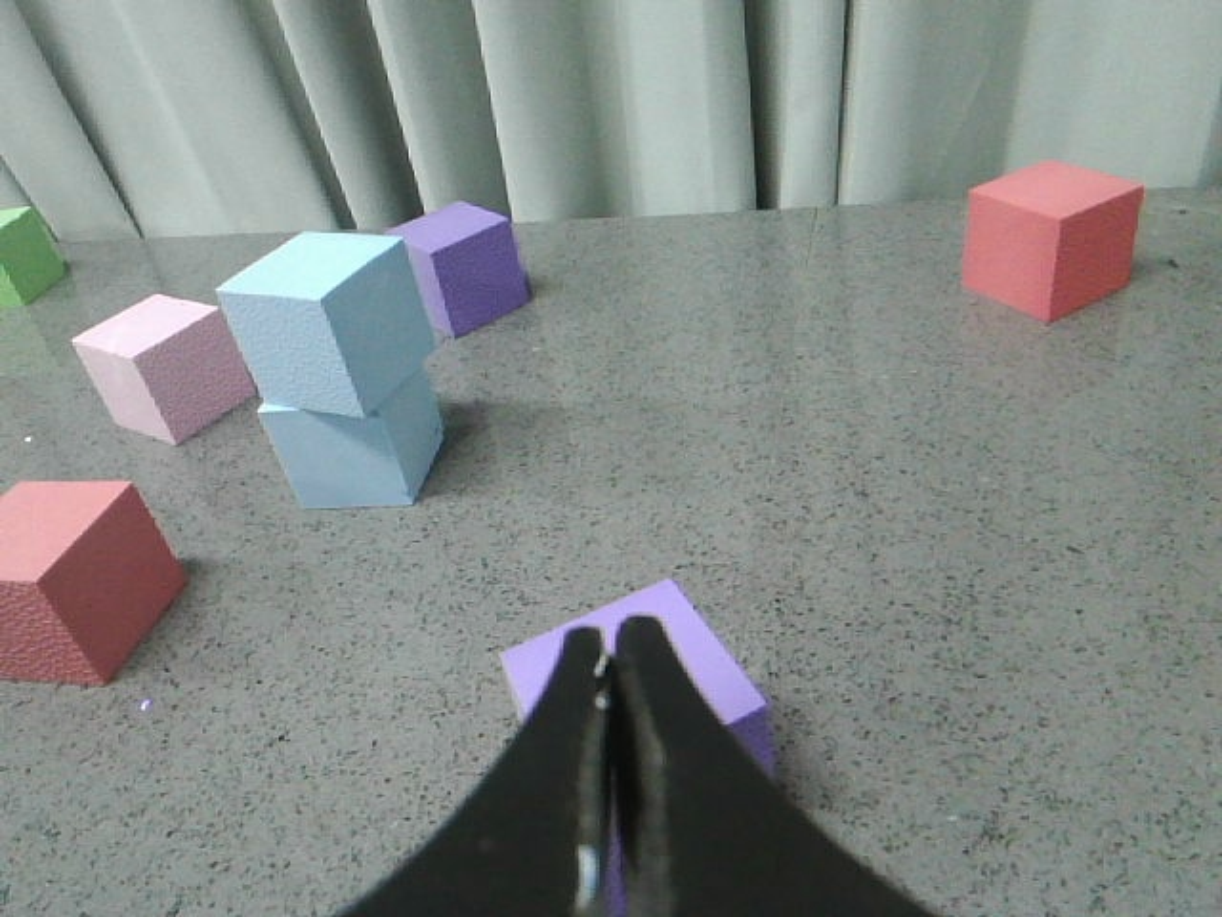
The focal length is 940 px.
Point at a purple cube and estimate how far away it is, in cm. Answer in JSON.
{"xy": [461, 247], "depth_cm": 57.8}
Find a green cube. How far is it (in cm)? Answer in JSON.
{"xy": [31, 266], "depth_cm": 76.7}
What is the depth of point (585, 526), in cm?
42.9
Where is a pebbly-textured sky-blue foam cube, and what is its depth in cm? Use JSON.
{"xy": [329, 323], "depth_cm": 39.1}
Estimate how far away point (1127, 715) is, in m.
0.310
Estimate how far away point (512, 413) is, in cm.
51.8
